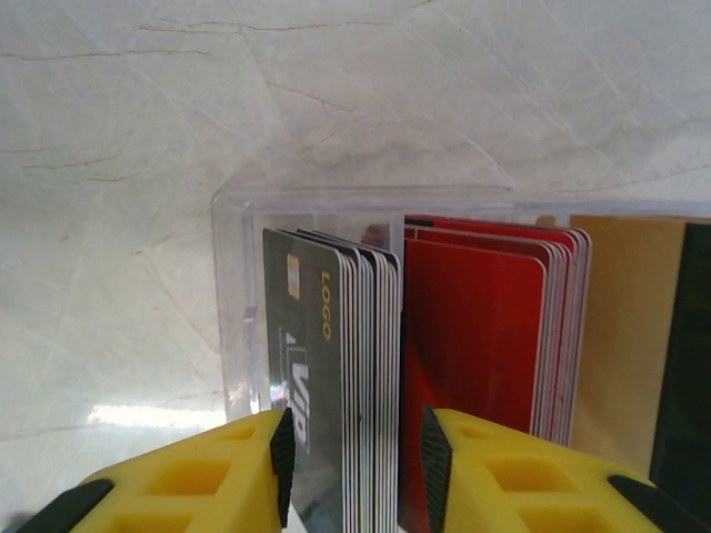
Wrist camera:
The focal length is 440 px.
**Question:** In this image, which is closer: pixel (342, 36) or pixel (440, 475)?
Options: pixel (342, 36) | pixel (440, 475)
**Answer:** pixel (440, 475)

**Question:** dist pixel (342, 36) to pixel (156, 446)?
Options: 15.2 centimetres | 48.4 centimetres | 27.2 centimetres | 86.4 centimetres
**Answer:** 15.2 centimetres

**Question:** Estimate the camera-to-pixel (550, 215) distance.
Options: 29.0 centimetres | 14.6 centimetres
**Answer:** 14.6 centimetres

